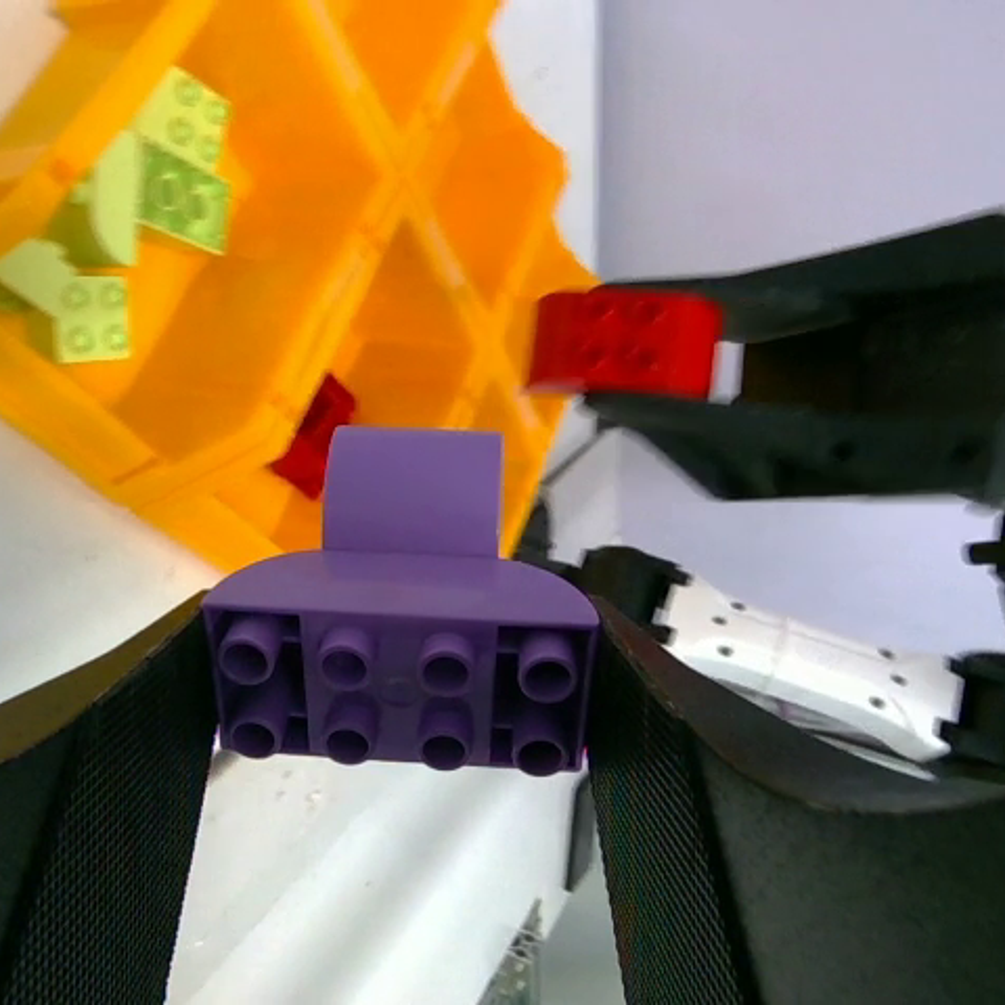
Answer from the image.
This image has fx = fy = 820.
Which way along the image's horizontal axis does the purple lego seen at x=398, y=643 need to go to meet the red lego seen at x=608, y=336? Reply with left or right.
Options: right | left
right
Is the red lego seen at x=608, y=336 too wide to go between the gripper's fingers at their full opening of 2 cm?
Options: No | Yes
Yes
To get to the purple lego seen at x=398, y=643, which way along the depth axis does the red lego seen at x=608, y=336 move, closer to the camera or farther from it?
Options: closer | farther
closer
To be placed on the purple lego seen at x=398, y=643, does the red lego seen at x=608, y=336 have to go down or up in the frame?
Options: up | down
down
